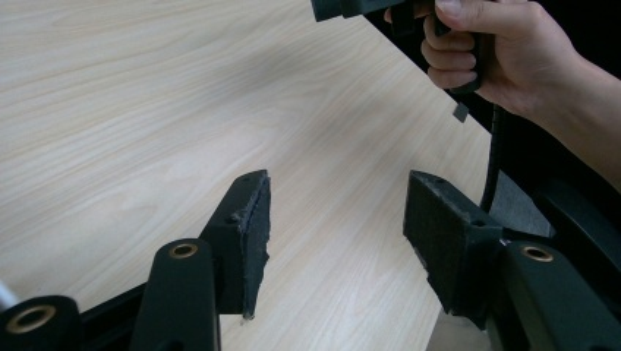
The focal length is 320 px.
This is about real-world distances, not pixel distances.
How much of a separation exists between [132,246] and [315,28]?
0.36 metres

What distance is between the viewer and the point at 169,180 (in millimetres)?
246

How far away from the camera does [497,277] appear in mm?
69

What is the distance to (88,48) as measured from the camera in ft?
0.89

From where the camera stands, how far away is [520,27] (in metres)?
0.21

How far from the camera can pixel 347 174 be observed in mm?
330

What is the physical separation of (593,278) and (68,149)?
1.865 feet

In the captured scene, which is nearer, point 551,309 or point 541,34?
point 551,309

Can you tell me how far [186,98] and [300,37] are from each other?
19.5 cm

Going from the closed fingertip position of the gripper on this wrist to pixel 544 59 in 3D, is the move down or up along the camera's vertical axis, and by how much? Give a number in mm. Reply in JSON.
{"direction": "up", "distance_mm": 88}

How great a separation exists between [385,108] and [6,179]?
0.37 m

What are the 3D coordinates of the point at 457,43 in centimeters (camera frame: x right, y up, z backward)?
(11.0, 10.0, -23.7)

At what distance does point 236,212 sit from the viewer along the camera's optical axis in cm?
7.6

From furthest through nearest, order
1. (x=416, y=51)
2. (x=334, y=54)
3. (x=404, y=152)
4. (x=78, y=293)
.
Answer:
(x=416, y=51)
(x=334, y=54)
(x=404, y=152)
(x=78, y=293)

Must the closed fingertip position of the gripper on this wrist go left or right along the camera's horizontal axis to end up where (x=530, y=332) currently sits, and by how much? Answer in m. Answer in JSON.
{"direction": "right", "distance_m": 0.027}

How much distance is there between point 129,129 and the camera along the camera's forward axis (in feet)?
0.83

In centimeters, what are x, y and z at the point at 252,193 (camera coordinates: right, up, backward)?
(-1.6, -0.5, -8.6)

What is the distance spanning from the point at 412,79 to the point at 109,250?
445mm

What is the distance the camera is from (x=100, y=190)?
0.22 m

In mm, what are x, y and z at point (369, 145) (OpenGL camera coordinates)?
(68, 35, -368)

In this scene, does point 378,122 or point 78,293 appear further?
point 378,122

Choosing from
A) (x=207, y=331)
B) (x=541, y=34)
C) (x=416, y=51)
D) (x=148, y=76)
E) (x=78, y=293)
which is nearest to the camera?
(x=207, y=331)

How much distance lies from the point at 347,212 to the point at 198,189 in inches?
5.42

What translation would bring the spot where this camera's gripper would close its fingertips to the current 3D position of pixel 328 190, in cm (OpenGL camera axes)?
(0.8, -0.7, -19.6)

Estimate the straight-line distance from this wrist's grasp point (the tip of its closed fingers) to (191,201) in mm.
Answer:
168

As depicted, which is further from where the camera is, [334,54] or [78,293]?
[334,54]

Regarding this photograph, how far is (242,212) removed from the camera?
0.251ft
